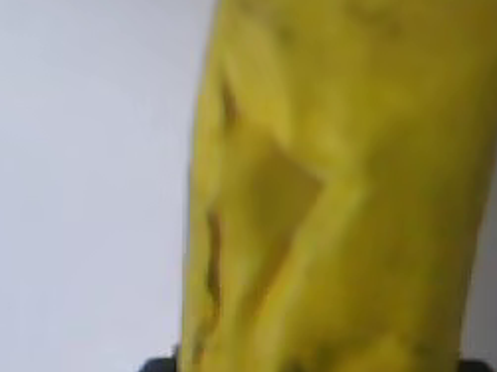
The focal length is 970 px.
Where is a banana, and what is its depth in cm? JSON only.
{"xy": [385, 4], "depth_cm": 8.5}
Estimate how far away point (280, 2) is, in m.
0.086
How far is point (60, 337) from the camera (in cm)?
17.9
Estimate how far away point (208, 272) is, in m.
0.091
